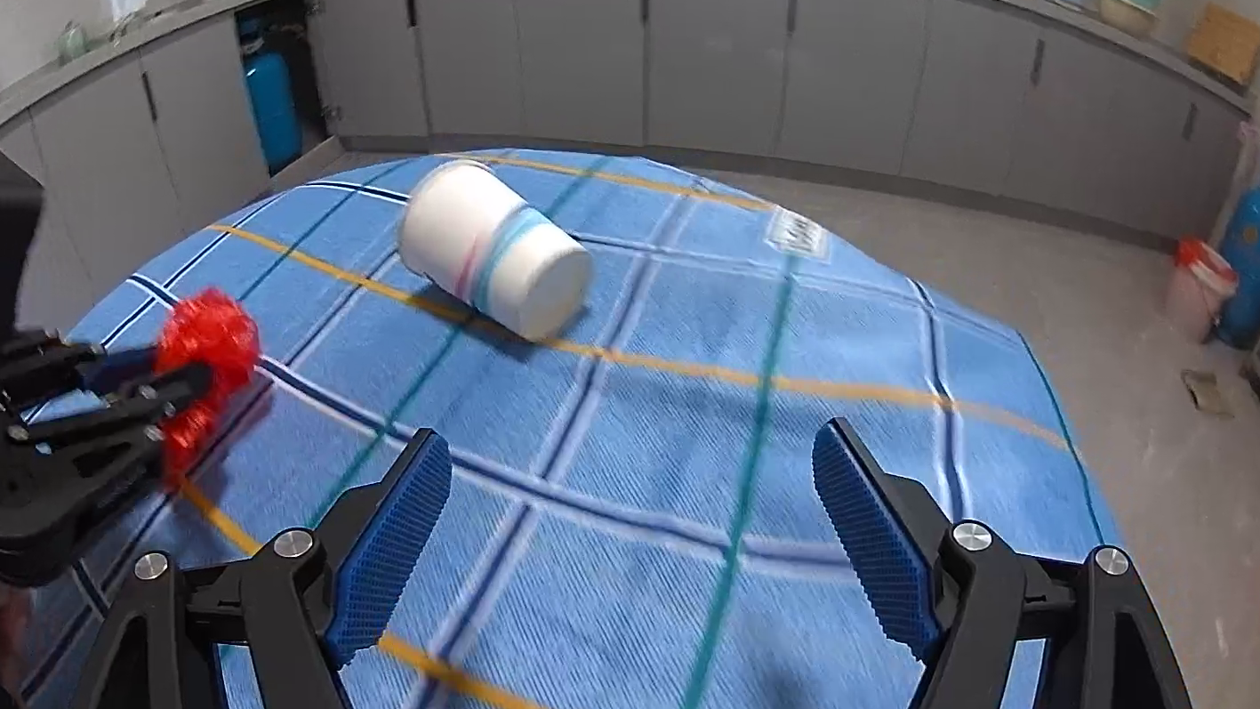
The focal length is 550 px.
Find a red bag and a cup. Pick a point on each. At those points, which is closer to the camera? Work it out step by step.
Red bag: at (212, 343), depth ≈ 18.8 cm
Cup: at (496, 263), depth ≈ 24.1 cm
Compare the depths: 18.8 < 24.1
Closer: red bag
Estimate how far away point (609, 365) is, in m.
0.250
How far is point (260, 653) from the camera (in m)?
0.045
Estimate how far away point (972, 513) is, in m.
0.155
